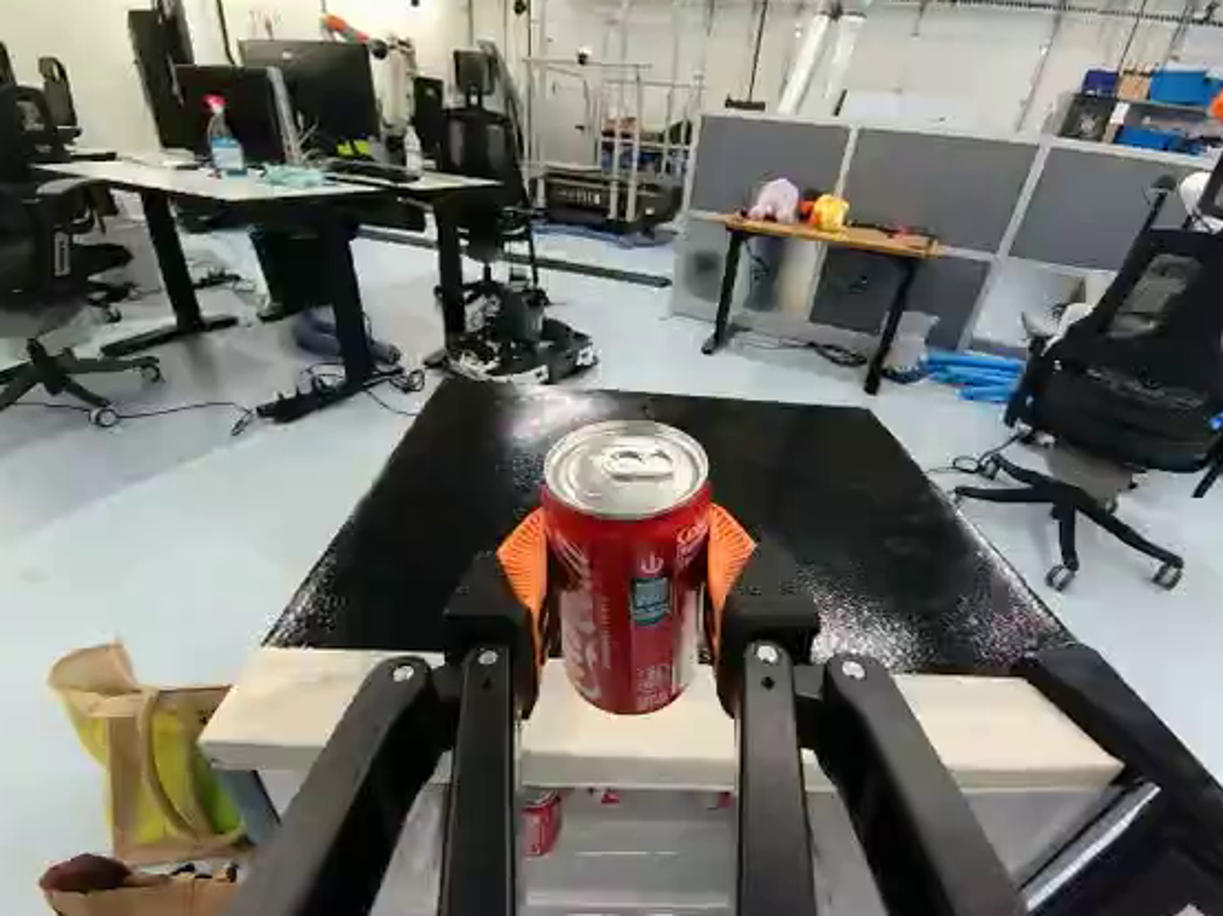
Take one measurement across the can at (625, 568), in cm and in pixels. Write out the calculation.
Real size: about 11.5 cm
Edge pixels: (625, 421), (625, 713)
Size in pixels = 713 - 421 = 292 px
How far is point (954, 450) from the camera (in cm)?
226.1
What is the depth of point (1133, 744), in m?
0.251
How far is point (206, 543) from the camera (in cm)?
141.2
